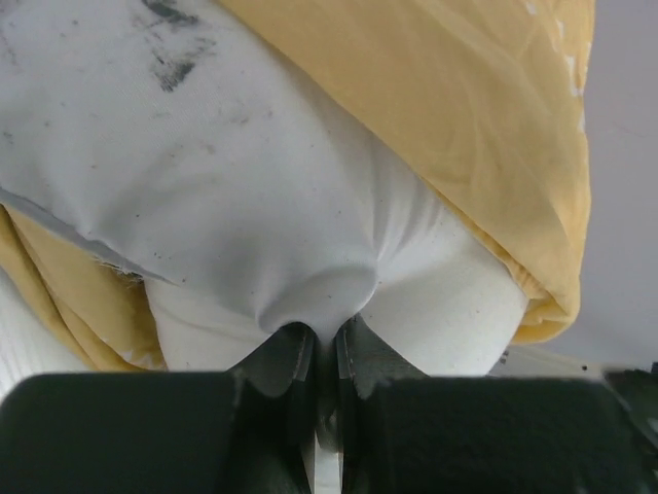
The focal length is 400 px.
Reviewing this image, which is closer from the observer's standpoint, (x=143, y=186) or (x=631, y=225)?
(x=143, y=186)

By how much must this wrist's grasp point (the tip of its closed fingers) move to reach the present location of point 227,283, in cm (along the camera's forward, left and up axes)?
(-3.6, 2.7, 0.9)

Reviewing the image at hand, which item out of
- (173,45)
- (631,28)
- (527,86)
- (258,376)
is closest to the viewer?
(258,376)

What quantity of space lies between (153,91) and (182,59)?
0.011 m

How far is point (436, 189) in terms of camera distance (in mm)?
126

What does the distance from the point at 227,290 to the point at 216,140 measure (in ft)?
0.134

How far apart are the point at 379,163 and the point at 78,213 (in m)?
0.086

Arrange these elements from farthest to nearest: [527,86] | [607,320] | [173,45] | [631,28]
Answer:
1. [607,320]
2. [631,28]
3. [527,86]
4. [173,45]

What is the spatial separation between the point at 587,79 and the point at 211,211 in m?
0.760

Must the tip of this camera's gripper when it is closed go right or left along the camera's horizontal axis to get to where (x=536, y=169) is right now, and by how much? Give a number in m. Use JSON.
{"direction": "right", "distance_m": 0.073}

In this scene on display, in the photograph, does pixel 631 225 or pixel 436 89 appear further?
pixel 631 225

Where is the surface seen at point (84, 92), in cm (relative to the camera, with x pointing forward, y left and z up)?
(9.7, 6.0, 3.9)

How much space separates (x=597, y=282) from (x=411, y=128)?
2.595 ft

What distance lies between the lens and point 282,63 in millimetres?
103

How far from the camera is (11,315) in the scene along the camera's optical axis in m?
0.180

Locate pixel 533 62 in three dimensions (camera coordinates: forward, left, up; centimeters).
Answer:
(13.8, -7.0, 6.6)

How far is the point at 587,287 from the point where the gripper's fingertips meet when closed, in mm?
776

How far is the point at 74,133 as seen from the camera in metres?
0.100

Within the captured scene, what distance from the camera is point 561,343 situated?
811 mm

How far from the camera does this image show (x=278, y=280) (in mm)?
112

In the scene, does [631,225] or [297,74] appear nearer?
[297,74]

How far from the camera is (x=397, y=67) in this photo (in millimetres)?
108

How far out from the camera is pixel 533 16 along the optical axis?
13.6cm

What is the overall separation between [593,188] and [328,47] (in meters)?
0.756

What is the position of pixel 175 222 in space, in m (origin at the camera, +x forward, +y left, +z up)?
(0.110, 0.043, 0.008)

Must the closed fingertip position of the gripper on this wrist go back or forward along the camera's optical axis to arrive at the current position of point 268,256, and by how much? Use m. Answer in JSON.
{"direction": "back", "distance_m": 0.039}

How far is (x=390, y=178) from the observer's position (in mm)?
123
